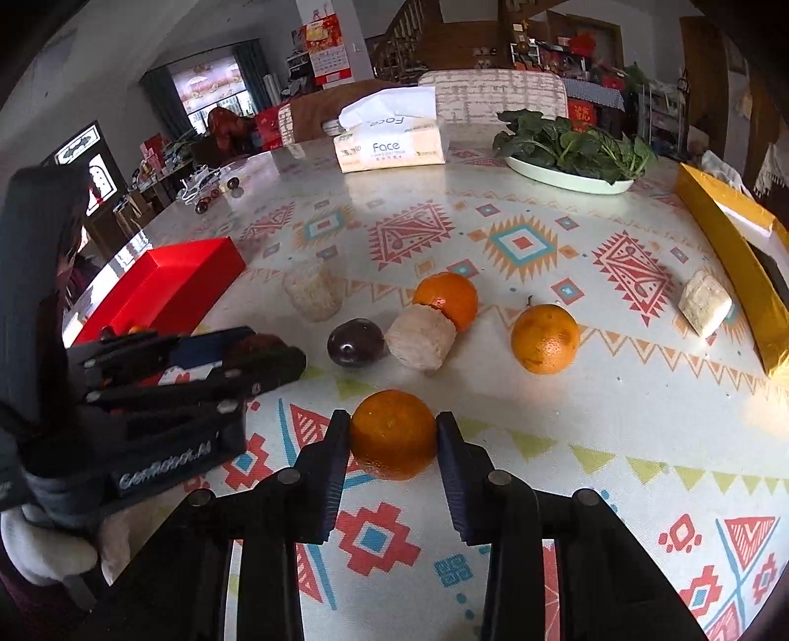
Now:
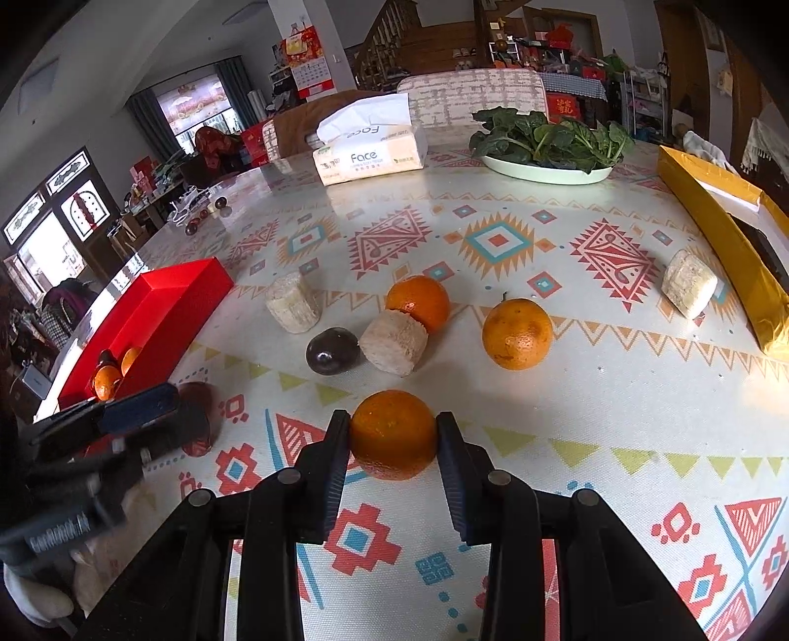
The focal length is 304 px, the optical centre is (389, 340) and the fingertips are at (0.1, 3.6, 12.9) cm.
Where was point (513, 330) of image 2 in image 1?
[544, 335]
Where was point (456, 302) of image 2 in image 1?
[481, 301]
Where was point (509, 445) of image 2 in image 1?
[531, 449]
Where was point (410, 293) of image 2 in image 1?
[441, 289]
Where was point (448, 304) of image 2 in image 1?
[476, 304]
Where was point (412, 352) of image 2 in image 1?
[441, 349]
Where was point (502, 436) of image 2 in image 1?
[525, 440]
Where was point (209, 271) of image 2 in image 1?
[221, 251]
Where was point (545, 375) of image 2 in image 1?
[568, 382]
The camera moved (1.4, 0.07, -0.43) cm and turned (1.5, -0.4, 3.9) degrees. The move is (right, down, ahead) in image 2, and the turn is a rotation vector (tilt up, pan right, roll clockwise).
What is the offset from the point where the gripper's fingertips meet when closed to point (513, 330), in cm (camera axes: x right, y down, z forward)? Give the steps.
In image 1: (544, 335)
Lens distortion: too large to triangulate
Depth by eye ≈ 12.3 cm
Right of the camera ≈ 5.3 cm
Down from the camera ≈ -0.5 cm
From the fingertips = (right, down, depth) - fingertips = (5.3, -0.5, 12.3) - (0.1, 3.6, 12.9) = (5.2, -4.1, -0.6) cm
Between the fingers? no
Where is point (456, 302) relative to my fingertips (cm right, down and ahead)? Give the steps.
In image 1: (481, 301)
Lens distortion: too large to triangulate
Depth by eye ≈ 17.9 cm
Right of the camera = (x - centre x) × depth / focal length = (456 - 389) × 17.9 / 304 = 3.9 cm
Down from the camera = (y - centre y) × depth / focal length = (302 - 340) × 17.9 / 304 = -2.2 cm
From the fingertips = (right, down, depth) - fingertips = (3.9, -2.2, 17.9) - (0.1, 3.6, 12.9) = (3.8, -5.8, 5.0) cm
Between the fingers? no
